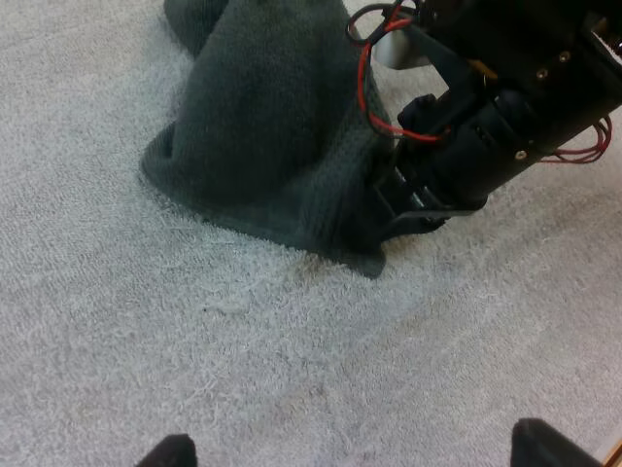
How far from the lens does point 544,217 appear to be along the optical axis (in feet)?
1.510

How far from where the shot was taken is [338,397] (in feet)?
1.146

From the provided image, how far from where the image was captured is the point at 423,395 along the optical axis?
14.39 inches

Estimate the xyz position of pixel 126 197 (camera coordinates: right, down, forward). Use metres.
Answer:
(-0.121, -0.027, 0.365)

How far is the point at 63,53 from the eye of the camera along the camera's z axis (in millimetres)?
396

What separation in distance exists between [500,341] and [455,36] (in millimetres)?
212

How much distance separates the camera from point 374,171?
0.350 metres

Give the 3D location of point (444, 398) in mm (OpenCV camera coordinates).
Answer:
(75, 96, 369)

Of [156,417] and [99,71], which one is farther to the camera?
[99,71]

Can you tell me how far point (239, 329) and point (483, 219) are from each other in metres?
0.204

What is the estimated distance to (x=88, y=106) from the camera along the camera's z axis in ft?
1.264

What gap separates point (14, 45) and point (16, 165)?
3.64 inches

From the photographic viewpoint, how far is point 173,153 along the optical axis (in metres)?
0.364

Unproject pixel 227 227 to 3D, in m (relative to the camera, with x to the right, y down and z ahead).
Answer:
(-0.061, -0.010, 0.380)

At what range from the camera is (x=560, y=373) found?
402 millimetres

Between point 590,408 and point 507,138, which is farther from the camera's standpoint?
point 590,408

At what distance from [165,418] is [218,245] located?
10.7 cm

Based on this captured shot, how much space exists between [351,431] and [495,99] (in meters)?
0.198

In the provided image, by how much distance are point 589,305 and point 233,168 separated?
0.901ft

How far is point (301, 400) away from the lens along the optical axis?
0.342 meters
